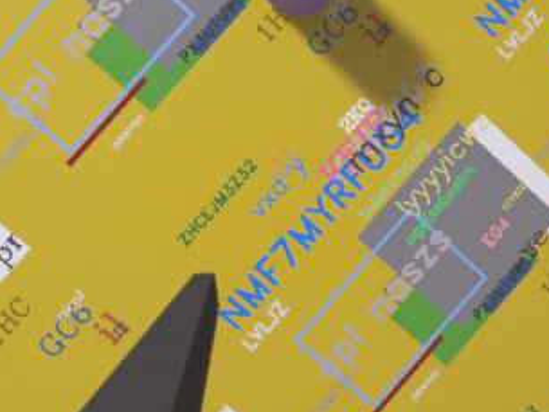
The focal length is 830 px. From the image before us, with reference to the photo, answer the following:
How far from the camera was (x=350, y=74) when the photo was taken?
13.71 inches

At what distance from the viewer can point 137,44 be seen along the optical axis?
34.5 centimetres

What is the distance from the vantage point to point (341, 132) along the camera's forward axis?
0.350 meters

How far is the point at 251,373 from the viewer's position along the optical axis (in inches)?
14.02

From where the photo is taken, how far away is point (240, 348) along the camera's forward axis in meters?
0.355
